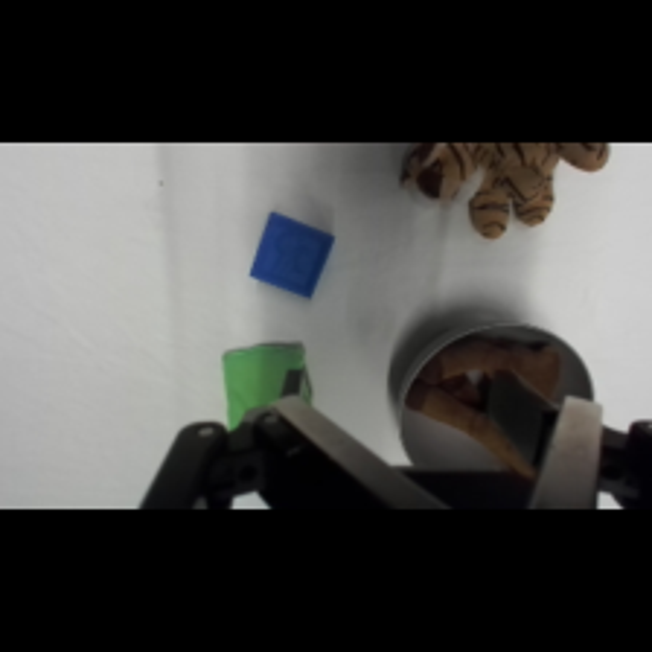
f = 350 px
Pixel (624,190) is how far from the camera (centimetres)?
It's about 33.8cm away.
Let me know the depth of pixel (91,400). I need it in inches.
Roughly 14.7in from the viewpoint.
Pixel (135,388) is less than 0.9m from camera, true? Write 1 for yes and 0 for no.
1
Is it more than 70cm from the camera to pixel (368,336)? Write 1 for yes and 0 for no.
0
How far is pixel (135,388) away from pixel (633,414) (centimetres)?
Roughly 55.1cm.
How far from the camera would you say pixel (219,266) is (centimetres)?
Its depth is about 34.3cm.
